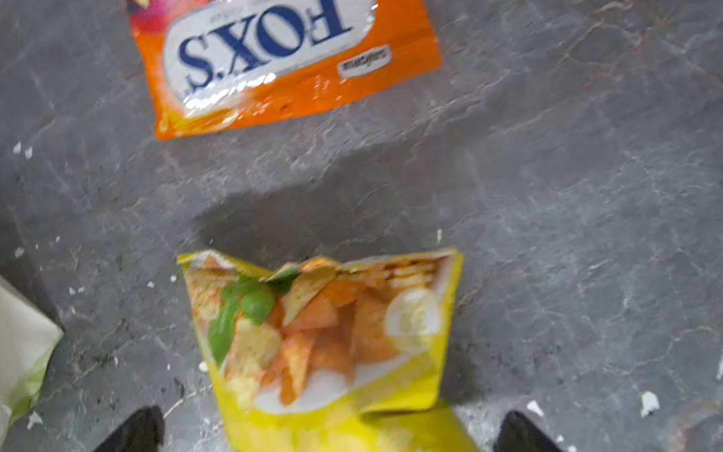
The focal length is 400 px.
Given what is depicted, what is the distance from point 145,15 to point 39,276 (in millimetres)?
147

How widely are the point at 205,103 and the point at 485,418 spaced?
0.188m

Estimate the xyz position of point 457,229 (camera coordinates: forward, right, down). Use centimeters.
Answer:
(18.9, 4.3, 0.1)

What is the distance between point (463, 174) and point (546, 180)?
0.118 feet

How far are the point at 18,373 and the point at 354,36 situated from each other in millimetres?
221

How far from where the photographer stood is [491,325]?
0.635 ft

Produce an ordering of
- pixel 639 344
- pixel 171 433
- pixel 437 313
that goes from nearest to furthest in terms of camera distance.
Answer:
pixel 437 313 < pixel 639 344 < pixel 171 433

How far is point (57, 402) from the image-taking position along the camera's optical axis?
0.719 ft

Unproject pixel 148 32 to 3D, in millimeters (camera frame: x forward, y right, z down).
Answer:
(168, -95, -81)

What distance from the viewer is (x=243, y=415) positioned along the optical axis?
150 mm

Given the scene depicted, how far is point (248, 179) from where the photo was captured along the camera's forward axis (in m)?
0.195

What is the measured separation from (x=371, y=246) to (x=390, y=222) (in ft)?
0.046

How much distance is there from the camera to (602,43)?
0.574ft

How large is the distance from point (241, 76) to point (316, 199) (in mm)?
62

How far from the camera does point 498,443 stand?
0.301 ft

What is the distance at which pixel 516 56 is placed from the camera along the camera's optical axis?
7.01 inches

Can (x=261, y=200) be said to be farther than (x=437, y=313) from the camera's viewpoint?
Yes

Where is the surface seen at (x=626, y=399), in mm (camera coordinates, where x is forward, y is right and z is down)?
(192, 117, 71)

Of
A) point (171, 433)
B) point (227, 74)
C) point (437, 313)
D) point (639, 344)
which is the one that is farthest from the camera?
point (171, 433)

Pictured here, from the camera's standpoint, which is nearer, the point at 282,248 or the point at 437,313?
the point at 437,313

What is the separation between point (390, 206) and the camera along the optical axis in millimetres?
191

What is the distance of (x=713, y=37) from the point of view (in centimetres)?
17.2

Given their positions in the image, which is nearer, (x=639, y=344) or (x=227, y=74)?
(x=227, y=74)
